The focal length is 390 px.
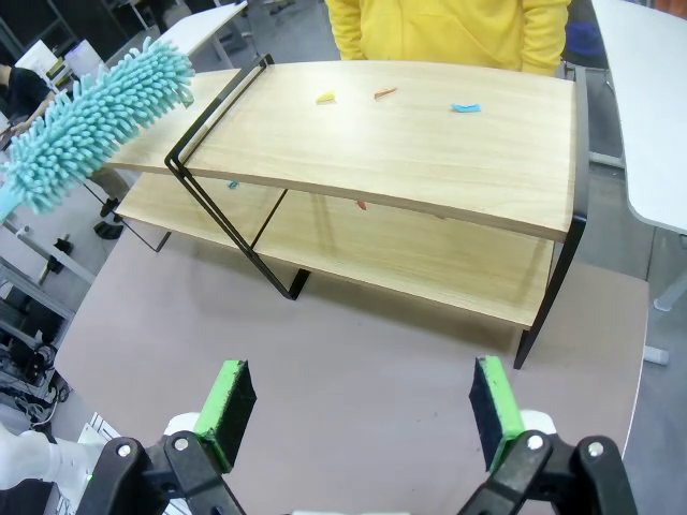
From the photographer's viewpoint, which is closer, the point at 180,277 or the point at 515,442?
the point at 515,442

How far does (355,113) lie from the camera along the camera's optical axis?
37.3cm

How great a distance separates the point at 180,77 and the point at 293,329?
1.519ft

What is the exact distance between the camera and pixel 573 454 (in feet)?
0.254

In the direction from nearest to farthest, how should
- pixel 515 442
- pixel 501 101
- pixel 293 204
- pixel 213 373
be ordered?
pixel 515 442 → pixel 501 101 → pixel 293 204 → pixel 213 373

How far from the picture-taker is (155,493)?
0.089 metres

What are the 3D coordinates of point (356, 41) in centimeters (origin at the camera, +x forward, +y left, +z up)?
(67.5, -3.8, 44.4)

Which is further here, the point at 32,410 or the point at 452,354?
the point at 32,410

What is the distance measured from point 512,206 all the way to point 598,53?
6.782ft

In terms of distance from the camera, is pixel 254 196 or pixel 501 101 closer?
pixel 501 101

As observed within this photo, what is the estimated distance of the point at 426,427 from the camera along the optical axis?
20.32 inches

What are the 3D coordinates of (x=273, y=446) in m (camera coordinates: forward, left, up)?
(0.590, 0.105, -0.290)

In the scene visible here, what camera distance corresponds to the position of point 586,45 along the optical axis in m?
1.518

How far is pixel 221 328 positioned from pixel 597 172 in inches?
65.69

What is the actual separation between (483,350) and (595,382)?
0.176 metres

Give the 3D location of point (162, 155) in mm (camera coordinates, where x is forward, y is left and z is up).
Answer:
(438, 216, 141)

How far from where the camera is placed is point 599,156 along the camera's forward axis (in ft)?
4.690

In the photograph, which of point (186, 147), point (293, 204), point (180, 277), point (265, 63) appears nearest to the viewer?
point (186, 147)

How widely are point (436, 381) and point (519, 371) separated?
122mm

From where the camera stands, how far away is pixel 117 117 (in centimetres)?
38.2

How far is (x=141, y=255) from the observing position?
1054mm

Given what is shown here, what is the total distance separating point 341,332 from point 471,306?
288mm

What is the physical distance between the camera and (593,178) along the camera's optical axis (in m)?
1.458
